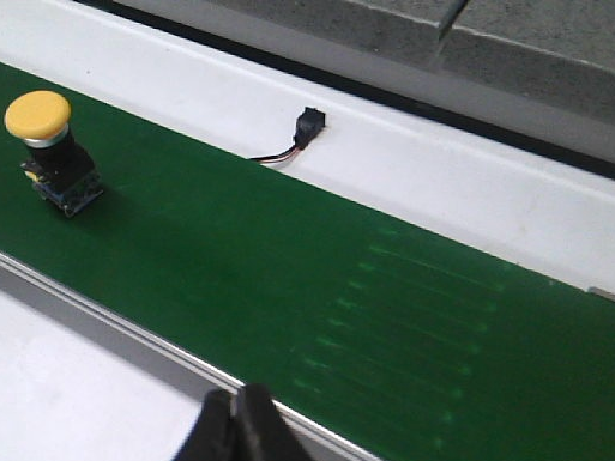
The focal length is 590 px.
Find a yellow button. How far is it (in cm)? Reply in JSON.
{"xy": [38, 114], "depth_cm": 34.0}
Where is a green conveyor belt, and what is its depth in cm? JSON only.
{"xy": [459, 364], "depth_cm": 31.7}
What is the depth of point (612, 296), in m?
0.334
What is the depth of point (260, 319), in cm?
34.1
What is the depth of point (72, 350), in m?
0.417
